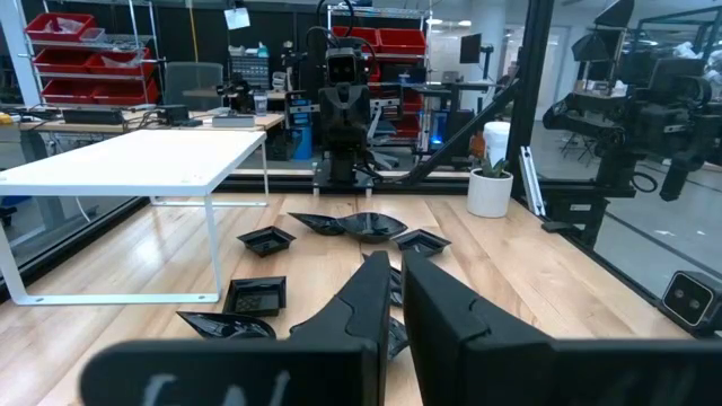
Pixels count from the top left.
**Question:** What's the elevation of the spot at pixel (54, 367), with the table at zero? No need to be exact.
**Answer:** It's 0 in up.

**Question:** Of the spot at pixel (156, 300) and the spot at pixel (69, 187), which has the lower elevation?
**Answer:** The spot at pixel (156, 300) is lower.

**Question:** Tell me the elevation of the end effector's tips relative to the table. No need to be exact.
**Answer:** I'd estimate 7 in.

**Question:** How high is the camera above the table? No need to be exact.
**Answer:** The camera is at 10 in.

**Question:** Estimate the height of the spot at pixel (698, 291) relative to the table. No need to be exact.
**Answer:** It's 2 in up.

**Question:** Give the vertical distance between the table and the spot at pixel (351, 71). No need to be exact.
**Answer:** It's 10 in up.

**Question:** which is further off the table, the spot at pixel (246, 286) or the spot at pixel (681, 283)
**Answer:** It's the spot at pixel (681, 283).

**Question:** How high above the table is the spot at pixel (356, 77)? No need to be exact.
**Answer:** It's 9 in up.

